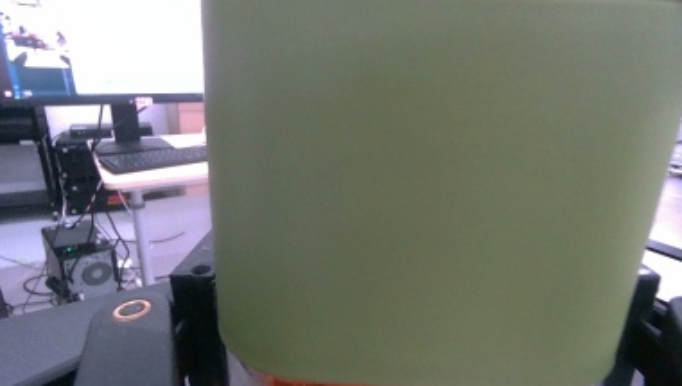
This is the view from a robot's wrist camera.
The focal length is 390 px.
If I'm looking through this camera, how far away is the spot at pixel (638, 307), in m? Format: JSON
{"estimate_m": 0.077}

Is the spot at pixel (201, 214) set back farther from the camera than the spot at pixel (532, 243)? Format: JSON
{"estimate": true}

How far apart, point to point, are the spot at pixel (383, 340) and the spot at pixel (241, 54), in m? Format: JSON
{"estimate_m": 0.047}

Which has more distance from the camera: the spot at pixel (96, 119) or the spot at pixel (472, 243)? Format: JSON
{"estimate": "spot at pixel (96, 119)"}

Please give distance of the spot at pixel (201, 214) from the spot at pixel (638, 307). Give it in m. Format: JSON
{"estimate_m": 1.566}

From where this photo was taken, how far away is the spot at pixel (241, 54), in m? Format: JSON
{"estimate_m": 0.054}

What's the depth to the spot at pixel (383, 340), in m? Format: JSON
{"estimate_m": 0.060}

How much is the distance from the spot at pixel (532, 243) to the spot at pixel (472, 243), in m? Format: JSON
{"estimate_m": 0.009}

